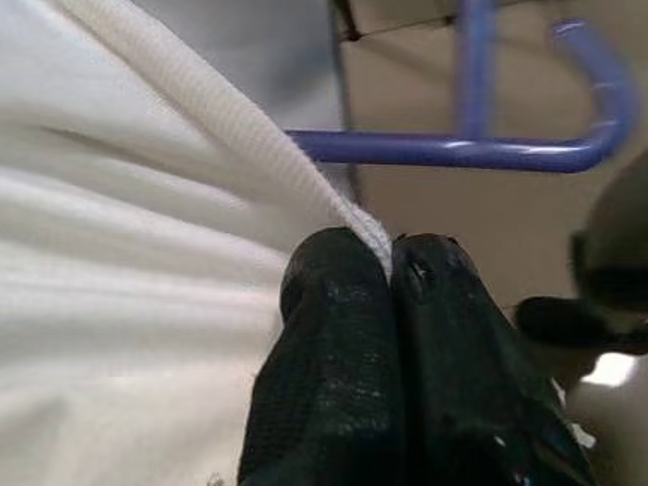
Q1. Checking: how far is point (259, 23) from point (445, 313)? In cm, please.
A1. 21.4

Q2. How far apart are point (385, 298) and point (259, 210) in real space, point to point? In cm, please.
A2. 3.5

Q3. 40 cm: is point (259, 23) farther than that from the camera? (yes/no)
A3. no

